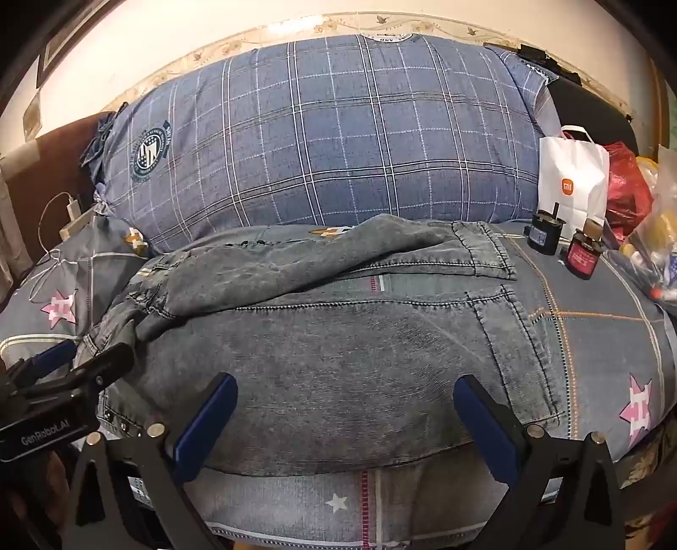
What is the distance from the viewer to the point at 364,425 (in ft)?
0.62

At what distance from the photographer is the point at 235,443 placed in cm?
17.7

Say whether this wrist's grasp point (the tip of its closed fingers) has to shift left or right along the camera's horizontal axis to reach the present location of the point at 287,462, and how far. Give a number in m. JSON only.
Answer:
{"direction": "left", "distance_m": 0.044}

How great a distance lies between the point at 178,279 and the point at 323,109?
394mm

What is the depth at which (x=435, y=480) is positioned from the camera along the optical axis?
0.15 meters

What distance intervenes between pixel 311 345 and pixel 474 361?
160 mm

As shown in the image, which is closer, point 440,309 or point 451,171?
point 440,309

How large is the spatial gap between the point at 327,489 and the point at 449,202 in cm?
50.2

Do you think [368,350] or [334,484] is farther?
[368,350]

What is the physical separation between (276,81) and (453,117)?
35.8cm

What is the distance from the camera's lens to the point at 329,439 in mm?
183

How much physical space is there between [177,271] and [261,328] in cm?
16.2

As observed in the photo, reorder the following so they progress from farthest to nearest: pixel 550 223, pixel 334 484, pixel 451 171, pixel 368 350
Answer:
pixel 451 171
pixel 550 223
pixel 368 350
pixel 334 484

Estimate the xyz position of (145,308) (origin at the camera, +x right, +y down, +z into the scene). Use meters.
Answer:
(-0.265, 0.020, 0.279)

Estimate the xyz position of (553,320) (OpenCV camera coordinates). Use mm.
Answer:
(260, 33, 237)

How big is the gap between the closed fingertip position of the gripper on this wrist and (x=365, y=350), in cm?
11.5

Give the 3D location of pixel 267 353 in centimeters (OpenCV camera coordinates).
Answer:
(-7.2, 5.8, 24.2)

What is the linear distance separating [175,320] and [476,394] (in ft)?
1.05

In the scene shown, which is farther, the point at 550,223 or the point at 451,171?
the point at 451,171

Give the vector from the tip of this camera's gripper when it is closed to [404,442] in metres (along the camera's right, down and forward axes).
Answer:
(0.049, 0.081, 0.048)

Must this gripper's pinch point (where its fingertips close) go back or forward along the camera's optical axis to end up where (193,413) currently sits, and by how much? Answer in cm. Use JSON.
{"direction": "back", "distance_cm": 5.3}

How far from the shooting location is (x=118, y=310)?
0.28 m

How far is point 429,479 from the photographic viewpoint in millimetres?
155

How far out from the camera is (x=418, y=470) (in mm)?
162

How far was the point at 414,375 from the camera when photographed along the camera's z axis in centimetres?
21.6

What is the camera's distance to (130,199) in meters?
0.48

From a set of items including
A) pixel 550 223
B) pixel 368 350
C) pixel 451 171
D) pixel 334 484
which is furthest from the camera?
pixel 451 171
